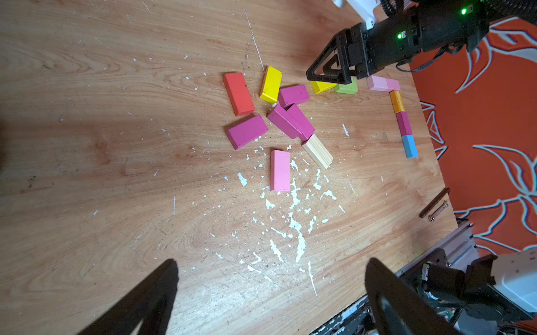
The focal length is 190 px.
Are the gripper and the light pink block located at (280, 157) aligned to within 2 cm? Answer in JSON.
Answer:
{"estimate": false}
Please find the distance between the yellow block located at (273, 74) and the gripper's fingertips. (in cm) Answer in JSON.
Answer:
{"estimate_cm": 29.9}
Is the green block located at (351, 90) inside 90 cm of the manipulator's finger tips? Answer in JSON.
Answer:
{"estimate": true}
Tell me how much farther the gripper must advance to line up with the light pink block located at (280, 157). (in cm) Answer in JSON.
Answer:
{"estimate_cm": 20.7}
